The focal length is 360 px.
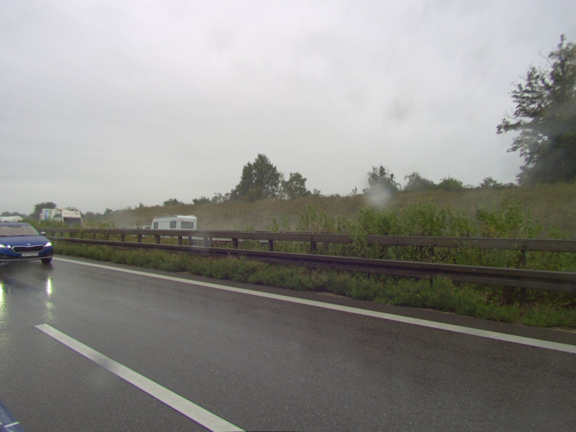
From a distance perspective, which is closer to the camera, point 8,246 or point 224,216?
point 8,246

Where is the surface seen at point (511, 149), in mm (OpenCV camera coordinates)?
(25326, -7372, 42329)

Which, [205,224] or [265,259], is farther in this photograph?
[205,224]

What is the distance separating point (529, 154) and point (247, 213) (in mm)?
35505

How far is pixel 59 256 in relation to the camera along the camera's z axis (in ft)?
51.5

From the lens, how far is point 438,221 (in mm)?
6897

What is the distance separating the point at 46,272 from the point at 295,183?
6521cm

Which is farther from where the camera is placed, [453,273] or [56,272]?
[56,272]

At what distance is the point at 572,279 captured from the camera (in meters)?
5.35

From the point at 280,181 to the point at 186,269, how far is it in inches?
2510

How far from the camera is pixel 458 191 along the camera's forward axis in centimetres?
3701

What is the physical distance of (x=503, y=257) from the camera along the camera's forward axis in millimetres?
5860

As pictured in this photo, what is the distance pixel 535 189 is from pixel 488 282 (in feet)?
105

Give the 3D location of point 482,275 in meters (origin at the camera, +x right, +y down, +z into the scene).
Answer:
(3.15, 0.93, 6.05)

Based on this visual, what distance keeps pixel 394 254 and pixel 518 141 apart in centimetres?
4333

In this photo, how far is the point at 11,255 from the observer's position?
38.2ft

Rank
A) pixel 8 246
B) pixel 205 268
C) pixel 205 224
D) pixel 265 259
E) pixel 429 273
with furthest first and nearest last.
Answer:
pixel 205 224 > pixel 8 246 > pixel 205 268 > pixel 265 259 > pixel 429 273

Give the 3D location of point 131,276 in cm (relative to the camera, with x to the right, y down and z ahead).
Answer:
(-544, 205, 1216)

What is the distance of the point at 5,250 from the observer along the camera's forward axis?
1160 centimetres

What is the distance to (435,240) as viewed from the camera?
6614mm

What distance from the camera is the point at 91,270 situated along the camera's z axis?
1097cm

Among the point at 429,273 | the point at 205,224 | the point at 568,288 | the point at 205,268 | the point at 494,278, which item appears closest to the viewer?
the point at 568,288

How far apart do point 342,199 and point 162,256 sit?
117ft
